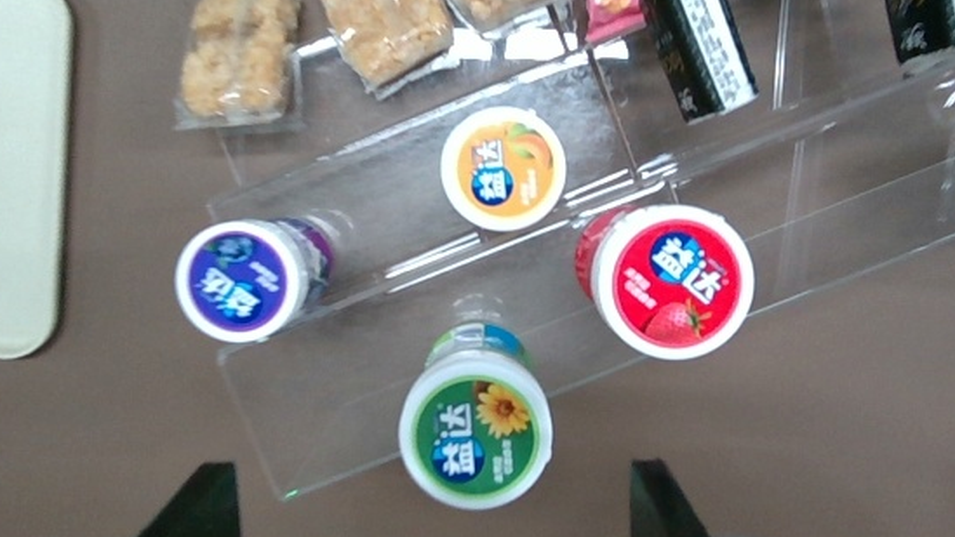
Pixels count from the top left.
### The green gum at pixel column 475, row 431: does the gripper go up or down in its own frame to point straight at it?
down

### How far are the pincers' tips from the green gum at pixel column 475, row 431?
3.3 in

